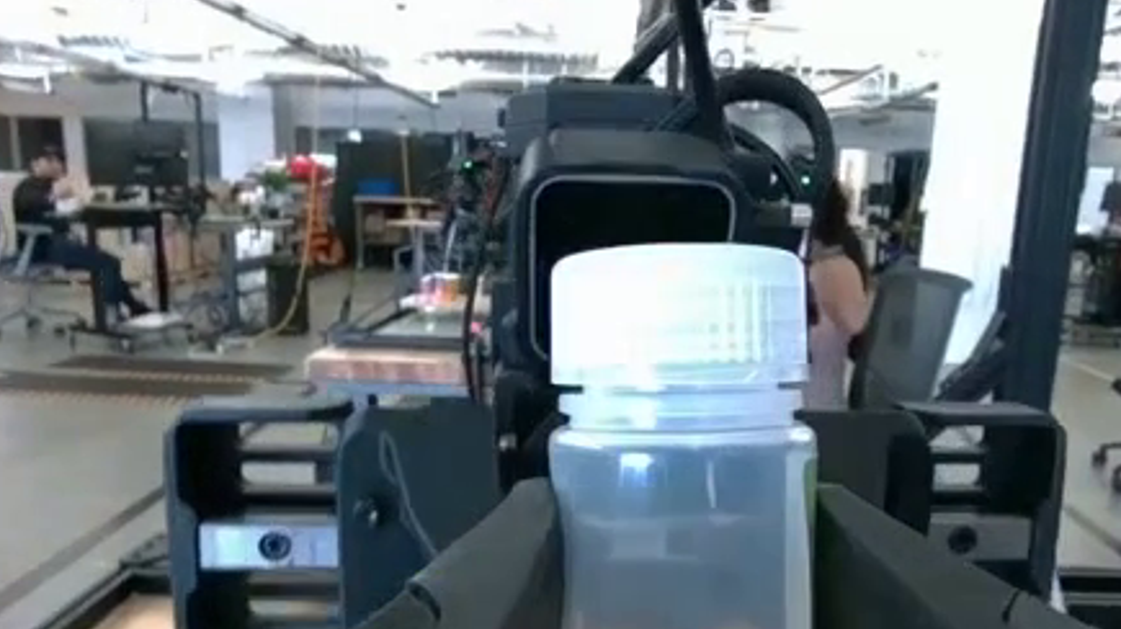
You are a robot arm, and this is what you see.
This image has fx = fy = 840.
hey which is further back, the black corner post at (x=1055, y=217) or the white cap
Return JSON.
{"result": "black corner post"}
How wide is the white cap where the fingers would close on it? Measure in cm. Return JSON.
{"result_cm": 1.6}
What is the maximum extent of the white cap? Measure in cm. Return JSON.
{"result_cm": 3.1}
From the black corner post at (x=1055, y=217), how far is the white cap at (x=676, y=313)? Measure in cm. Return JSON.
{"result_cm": 62.4}
